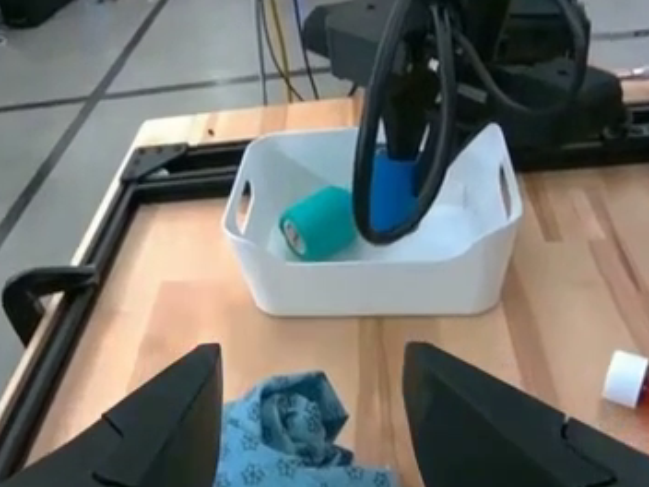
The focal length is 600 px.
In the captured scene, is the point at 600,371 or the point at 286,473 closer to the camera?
the point at 286,473

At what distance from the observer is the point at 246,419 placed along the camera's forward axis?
10.30 inches

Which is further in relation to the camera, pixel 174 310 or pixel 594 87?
pixel 174 310

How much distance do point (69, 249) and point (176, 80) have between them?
1252mm

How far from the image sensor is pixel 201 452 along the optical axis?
0.083m

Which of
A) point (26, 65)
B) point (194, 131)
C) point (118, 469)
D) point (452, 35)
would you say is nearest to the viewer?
point (118, 469)

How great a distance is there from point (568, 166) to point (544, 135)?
0.260 metres

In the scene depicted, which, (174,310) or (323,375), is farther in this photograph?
(174,310)

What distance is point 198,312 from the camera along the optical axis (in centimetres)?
45.3

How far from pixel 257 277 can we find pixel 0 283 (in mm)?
1775

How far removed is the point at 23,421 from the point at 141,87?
108.77 inches

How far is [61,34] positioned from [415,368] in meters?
4.157

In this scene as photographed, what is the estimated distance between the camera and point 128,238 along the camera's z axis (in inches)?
21.03

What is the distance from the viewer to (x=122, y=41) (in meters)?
3.415

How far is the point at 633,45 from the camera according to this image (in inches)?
100.97

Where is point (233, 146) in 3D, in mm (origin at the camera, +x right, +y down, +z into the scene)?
(-95, -99, 611)

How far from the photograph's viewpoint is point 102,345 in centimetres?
43.7

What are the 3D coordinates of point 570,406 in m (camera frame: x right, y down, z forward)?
(0.144, 0.096, 0.365)

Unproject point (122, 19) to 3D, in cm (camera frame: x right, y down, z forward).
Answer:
(-128.8, -142.5, 370.9)

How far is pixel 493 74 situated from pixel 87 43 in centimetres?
365.8

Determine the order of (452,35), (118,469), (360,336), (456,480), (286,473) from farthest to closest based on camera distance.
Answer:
(360,336) > (452,35) > (286,473) > (456,480) > (118,469)

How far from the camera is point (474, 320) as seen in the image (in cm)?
42.4

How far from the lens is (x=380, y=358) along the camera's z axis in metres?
0.405
